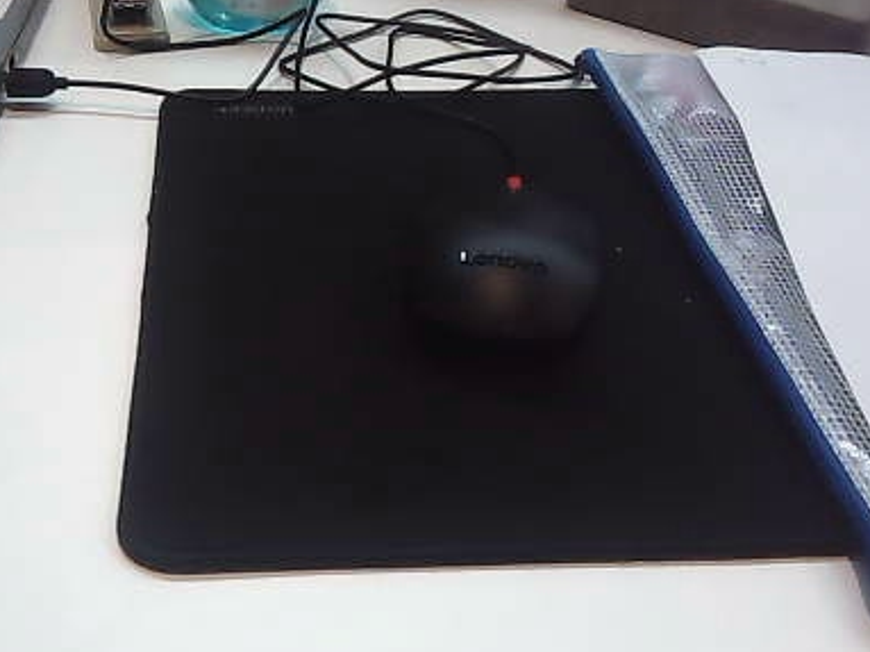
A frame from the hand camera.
Q: Estimate how far from the lens the mouse seen at (503, 271) is. Use mm. Leave out the unit.
A: 321
Q: For my lab report, what is the width of the mouse seen at (503, 271)? Use mm. Leave out the unit.
A: 60
